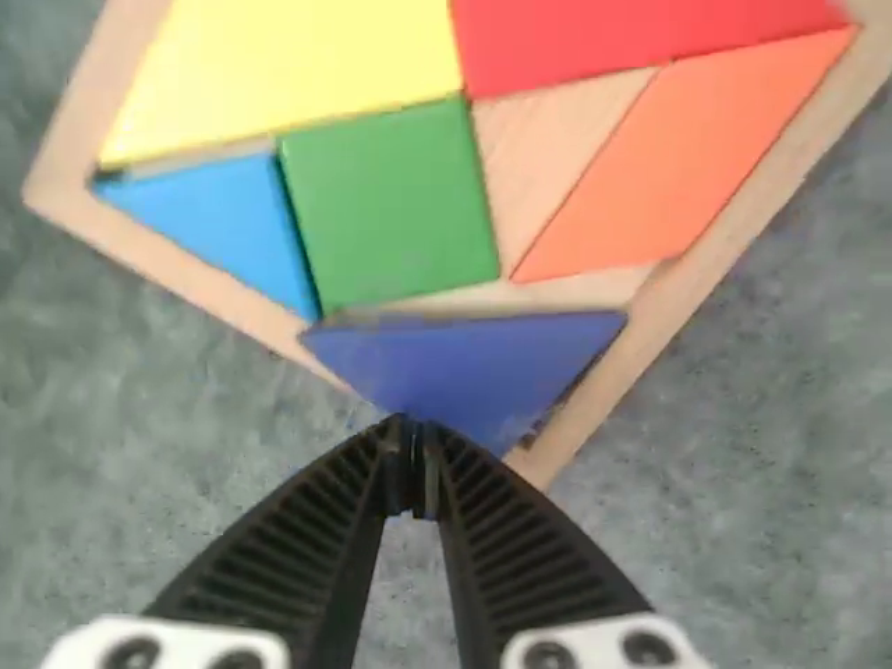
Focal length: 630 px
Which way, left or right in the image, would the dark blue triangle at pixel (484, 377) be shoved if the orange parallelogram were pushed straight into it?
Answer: Left
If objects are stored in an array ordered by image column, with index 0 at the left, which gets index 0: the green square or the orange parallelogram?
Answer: The green square
